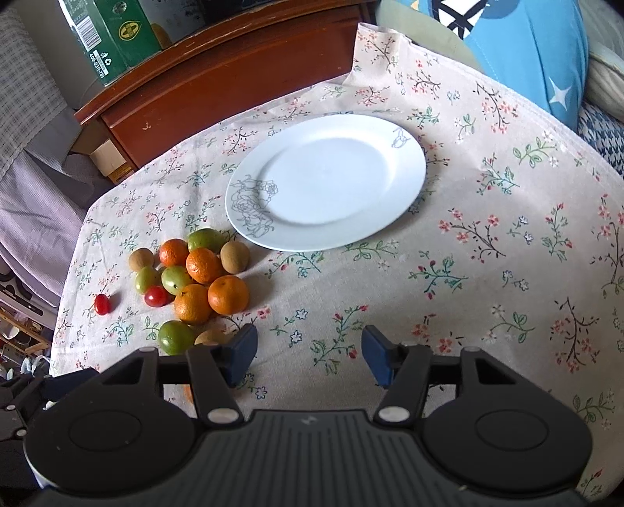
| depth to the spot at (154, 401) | 6 cm. |
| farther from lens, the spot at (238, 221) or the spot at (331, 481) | The spot at (238, 221). |
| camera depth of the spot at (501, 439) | 4 cm. |
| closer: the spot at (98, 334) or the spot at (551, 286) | The spot at (551, 286). |
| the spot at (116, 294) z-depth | 29 cm. |
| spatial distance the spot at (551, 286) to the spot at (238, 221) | 27 cm. |
